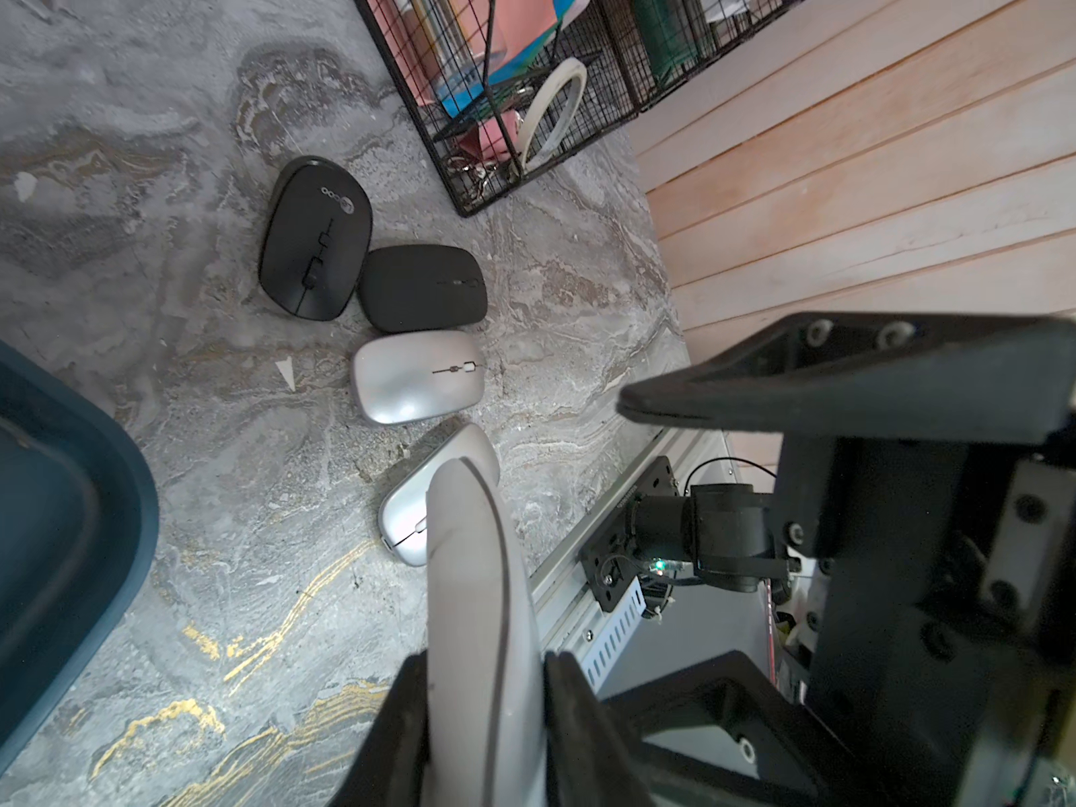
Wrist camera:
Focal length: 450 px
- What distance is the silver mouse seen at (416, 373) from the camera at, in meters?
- 0.306 m
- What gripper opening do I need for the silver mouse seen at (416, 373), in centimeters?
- 5.5 cm
